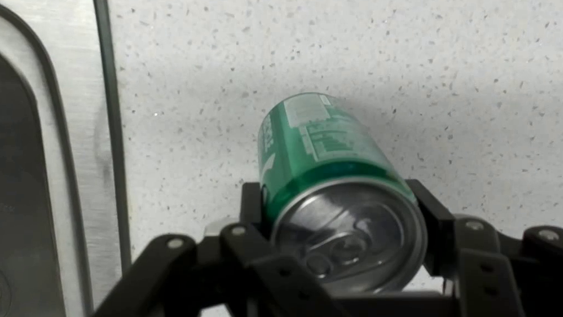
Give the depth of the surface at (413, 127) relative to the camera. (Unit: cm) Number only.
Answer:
26.2
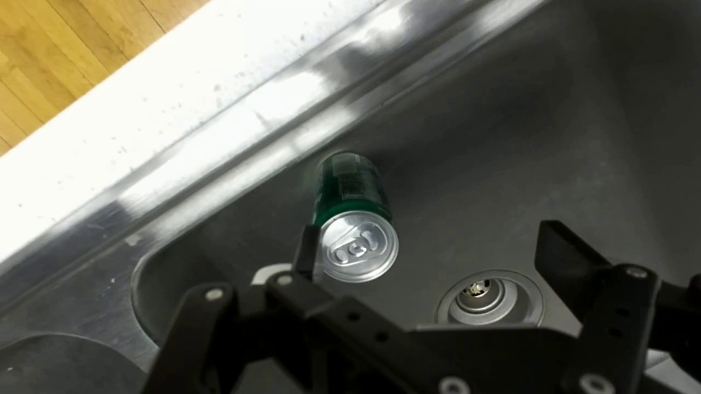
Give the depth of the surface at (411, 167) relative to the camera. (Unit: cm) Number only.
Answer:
34.1
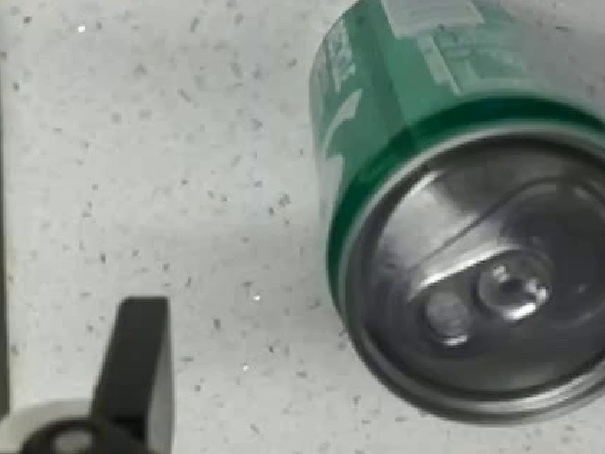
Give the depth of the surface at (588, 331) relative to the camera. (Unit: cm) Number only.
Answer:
18.0
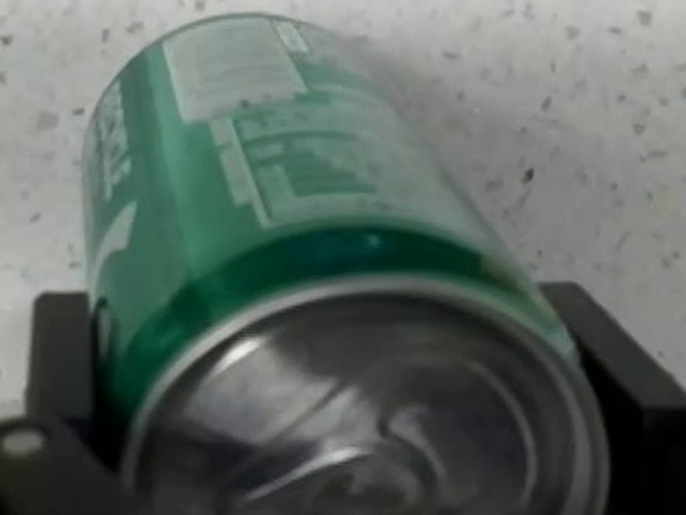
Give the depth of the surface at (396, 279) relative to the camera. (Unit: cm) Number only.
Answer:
13.9
